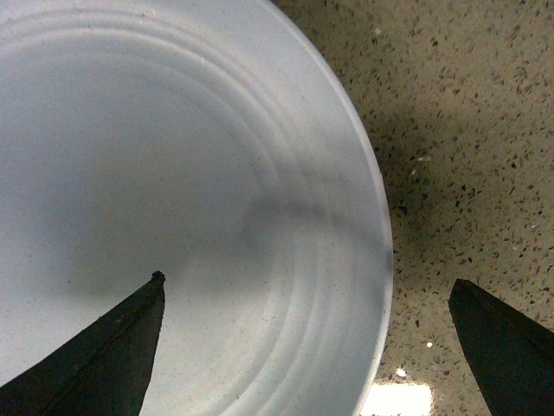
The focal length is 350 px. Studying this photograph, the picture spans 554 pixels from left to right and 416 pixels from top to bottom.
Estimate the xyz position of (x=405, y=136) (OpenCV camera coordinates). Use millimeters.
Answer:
(51, -30, 137)

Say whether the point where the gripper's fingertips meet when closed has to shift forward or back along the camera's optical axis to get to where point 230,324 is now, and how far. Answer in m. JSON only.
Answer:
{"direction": "forward", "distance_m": 0.031}

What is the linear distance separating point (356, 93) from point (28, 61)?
12.5cm

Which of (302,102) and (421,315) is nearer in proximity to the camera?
(302,102)

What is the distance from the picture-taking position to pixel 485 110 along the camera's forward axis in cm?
13.8

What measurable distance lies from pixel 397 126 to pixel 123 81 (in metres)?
0.107

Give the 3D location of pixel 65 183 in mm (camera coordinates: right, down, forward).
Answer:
(-79, -11, 128)

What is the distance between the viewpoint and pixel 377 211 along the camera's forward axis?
0.106 m

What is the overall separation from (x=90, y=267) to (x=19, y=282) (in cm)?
2.7

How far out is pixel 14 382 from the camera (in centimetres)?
6.2

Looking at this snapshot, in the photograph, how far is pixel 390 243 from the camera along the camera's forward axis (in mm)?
105

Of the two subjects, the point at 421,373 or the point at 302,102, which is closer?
the point at 302,102

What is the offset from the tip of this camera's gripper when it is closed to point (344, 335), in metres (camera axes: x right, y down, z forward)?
(0.015, 0.019, 0.015)

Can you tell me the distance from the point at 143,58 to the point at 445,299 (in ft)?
0.487

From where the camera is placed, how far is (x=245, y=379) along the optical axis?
131mm

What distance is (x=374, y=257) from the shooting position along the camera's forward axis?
0.108 metres

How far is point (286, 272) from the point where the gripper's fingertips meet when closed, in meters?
0.030

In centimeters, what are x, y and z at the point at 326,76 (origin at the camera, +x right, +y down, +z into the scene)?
(1.5, -4.2, 10.6)

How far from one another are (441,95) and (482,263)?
0.069 metres

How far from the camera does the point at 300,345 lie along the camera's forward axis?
4.97 inches

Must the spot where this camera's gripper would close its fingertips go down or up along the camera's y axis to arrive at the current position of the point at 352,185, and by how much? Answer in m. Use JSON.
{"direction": "up", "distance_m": 0.031}

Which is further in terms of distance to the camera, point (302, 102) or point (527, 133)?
point (527, 133)

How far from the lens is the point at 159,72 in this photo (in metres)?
0.127

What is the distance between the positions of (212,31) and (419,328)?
135 mm

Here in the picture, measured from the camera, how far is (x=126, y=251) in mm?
128
